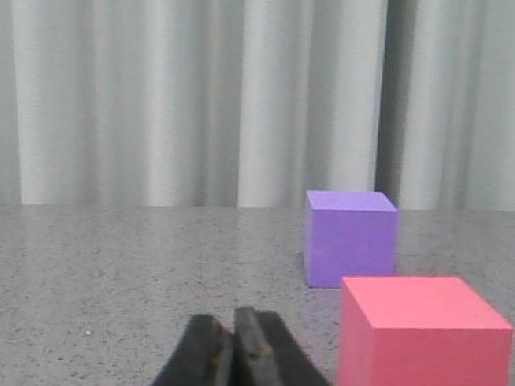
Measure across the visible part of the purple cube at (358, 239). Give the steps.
Actual size ≈ 6.5 cm
Edge pixels: (306, 238), (396, 240)
Size in the image = √((396 - 306)² + (240 - 238)²) = 90 px
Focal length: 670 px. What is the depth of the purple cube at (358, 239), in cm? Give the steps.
Depth = focal length · actual size / size in the image = 670 · 6.5 / 90 = 48.4 cm
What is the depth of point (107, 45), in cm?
71.4
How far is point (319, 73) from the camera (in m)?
0.717
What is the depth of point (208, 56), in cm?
71.6
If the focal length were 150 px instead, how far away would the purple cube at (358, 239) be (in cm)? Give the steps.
Depth = focal length · actual size / size in the image = 150 · 6.5 / 90 = 10.8 cm
